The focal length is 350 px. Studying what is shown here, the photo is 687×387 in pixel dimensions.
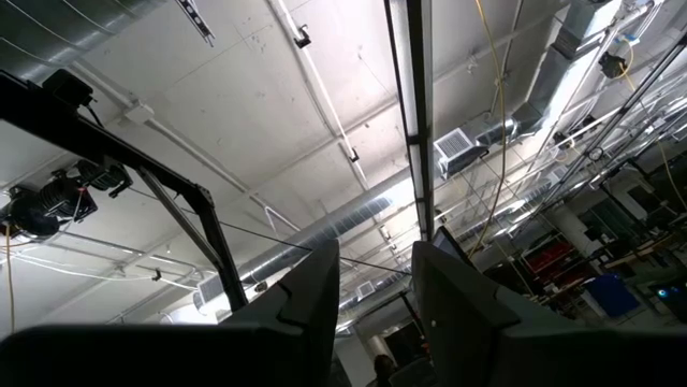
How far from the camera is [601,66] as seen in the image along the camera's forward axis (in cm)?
416.6

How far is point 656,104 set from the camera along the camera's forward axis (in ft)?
16.73

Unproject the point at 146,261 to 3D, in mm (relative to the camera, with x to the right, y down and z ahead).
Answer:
(-2045, 683, 3588)

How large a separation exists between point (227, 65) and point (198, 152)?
78.0cm

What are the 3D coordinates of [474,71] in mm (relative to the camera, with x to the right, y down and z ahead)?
(1306, -1242, 3497)

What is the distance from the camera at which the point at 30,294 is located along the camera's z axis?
3.10m

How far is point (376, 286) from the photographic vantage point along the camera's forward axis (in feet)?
19.58

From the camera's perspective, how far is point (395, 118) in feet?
11.71

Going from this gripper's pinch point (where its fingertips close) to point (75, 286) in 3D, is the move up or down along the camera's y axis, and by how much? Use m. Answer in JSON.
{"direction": "down", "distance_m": 0.853}

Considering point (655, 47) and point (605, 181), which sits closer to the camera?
point (655, 47)

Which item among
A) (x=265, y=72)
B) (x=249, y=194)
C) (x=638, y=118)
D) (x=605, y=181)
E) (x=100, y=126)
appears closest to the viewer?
(x=100, y=126)

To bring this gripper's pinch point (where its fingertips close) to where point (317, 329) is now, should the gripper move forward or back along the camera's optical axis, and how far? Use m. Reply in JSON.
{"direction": "back", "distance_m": 0.043}

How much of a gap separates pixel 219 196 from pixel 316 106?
1.24 metres

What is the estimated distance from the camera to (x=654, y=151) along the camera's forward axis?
5813 mm

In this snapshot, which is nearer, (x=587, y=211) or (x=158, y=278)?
(x=158, y=278)

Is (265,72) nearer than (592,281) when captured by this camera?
Yes

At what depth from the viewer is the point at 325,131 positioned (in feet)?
10.69

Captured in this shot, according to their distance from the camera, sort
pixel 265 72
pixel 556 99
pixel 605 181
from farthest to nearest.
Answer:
1. pixel 605 181
2. pixel 556 99
3. pixel 265 72

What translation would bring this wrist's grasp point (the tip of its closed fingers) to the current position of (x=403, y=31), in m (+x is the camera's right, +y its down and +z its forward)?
(0.250, -0.750, 1.451)

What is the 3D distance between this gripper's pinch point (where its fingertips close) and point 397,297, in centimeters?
589.3

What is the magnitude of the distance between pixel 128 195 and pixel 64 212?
0.52 m

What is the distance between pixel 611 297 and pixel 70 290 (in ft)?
23.16

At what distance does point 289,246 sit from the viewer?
4.20 metres

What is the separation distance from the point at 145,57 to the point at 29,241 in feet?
4.99

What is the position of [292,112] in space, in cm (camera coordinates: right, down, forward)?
(-43.2, -68.6, 289.3)

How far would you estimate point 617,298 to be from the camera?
17.362 feet

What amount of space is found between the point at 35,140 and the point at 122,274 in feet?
6.09
